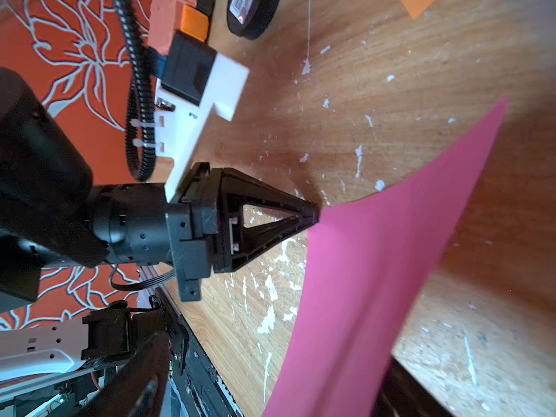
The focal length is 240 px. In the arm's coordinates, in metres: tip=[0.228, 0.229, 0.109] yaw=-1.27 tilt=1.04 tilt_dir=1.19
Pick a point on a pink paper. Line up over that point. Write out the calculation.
Pink paper: pixel (377, 241)
Going straight down, the gripper lands at: (381, 304)
Gap right in the image ≈ -0.001 m
Gap up in the image ≈ 0.038 m
Image right, in the arm's axes = (cos(yaw), sin(yaw)) = (cos(-1.27), sin(-1.27)) = (0.296, -0.955)
Image up, in the arm's axes = (-sin(yaw), cos(yaw)) = (0.955, 0.296)
Move = gap right * image right + gap up * image up = -0.001 * (0.296, -0.955) + 0.038 * (0.955, 0.296) = (0.036, 0.012) m
Target = tip + move = (0.228, 0.229) + (0.036, 0.012) = (0.264, 0.241) m
Length of the move = sqrt(0.036^2 + 0.012^2) = 0.038 m
Lined up before moving (within 0.02 m)? 0.038 >= 0.02, so no
